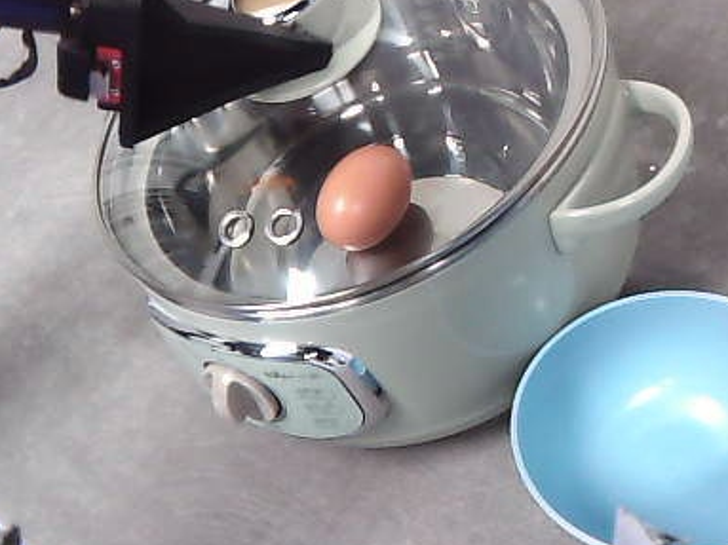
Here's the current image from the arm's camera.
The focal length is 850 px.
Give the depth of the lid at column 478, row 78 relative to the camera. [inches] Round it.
17 inches.

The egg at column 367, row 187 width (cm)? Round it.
6 centimeters.

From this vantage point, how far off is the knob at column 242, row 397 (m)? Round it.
0.38 meters.

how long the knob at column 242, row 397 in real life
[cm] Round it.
4 centimeters.

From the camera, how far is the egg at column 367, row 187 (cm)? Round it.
42 centimeters.

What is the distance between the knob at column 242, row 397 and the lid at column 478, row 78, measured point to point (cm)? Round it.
21 centimeters.

